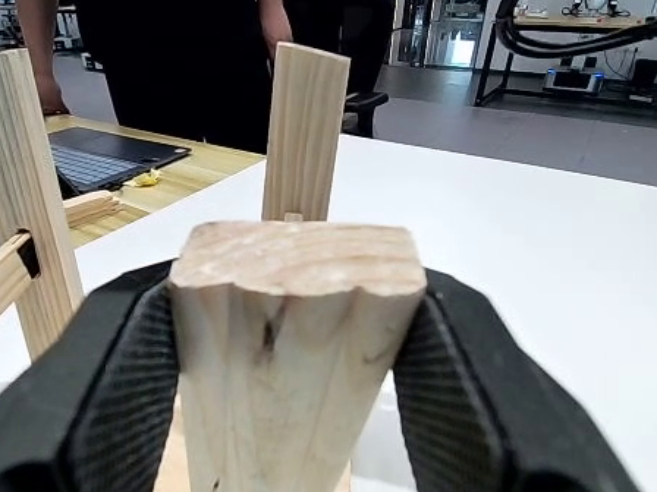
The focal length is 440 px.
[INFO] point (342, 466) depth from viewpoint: 4 inches
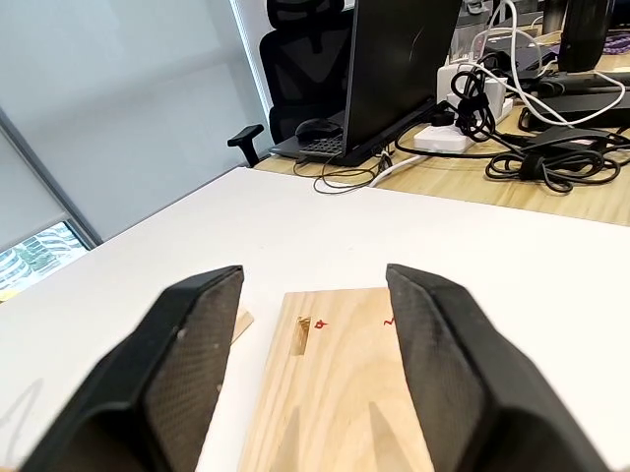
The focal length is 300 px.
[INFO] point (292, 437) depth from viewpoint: 7 inches
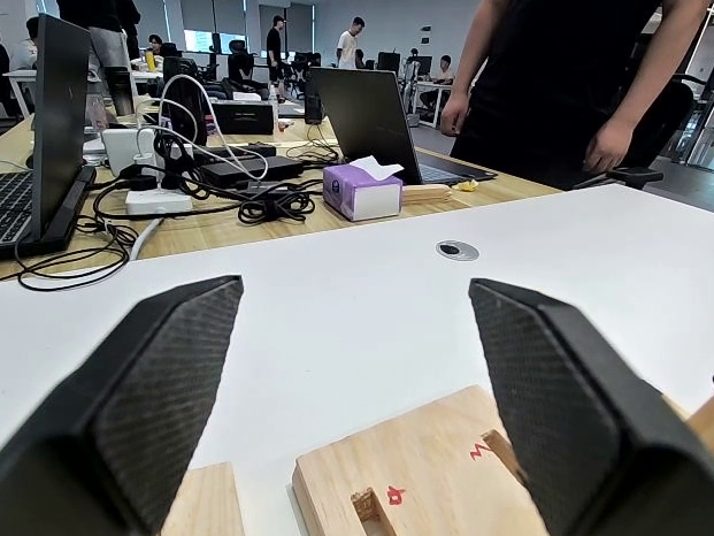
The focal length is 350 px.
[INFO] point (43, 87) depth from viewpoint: 14 inches
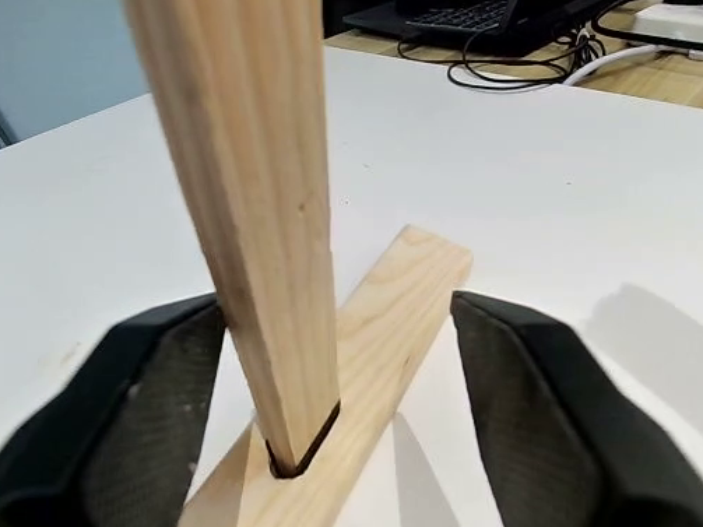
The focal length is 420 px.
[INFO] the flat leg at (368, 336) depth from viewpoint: 6 inches
